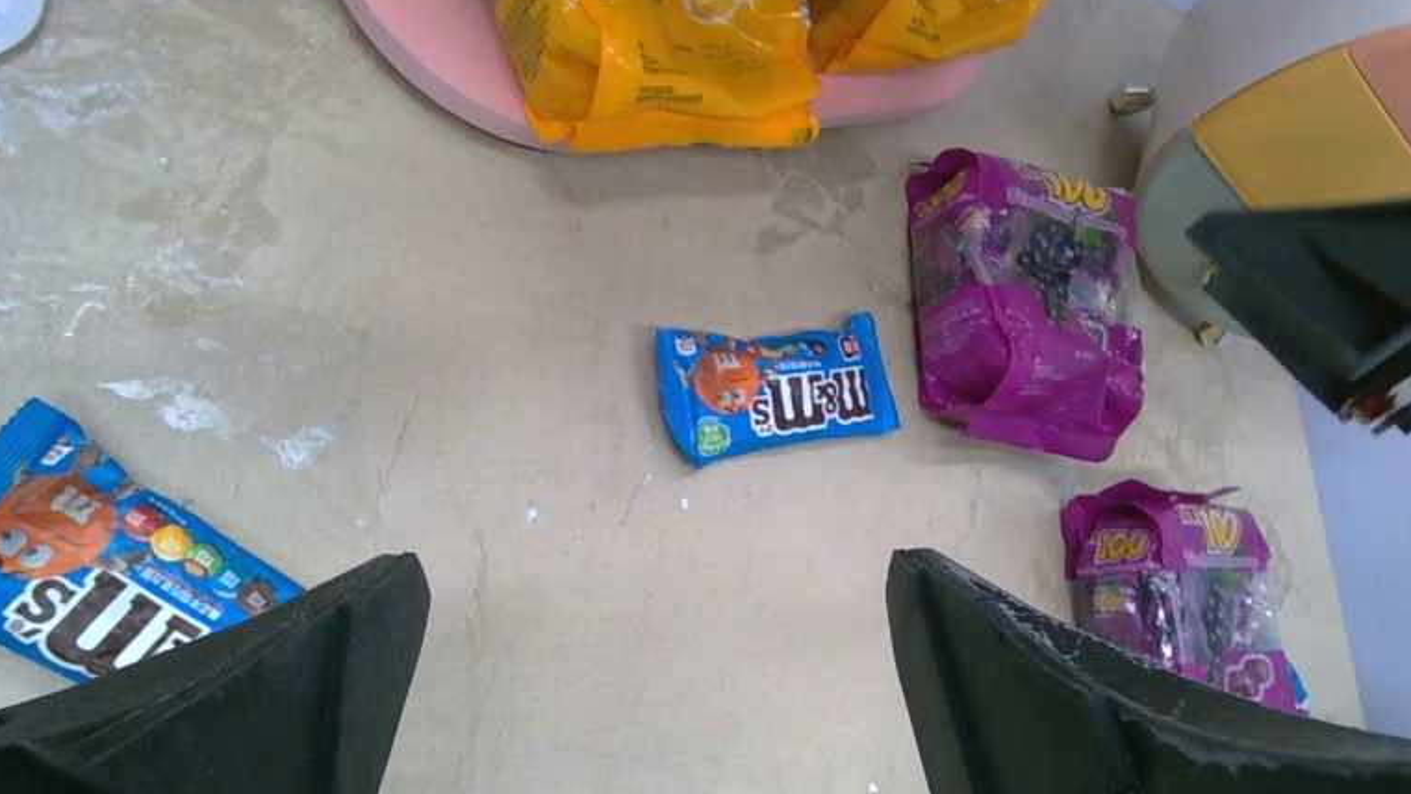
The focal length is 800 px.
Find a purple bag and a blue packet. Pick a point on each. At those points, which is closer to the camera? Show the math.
Purple bag: at (1024, 234), depth ≈ 43.4 cm
Blue packet: at (62, 564), depth ≈ 22.5 cm
Depths: 22.5 < 43.4
Closer to the camera: blue packet
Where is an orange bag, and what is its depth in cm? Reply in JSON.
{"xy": [657, 62], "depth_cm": 28.8}
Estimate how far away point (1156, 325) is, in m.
0.59
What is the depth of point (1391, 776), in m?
0.04
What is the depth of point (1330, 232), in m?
0.27
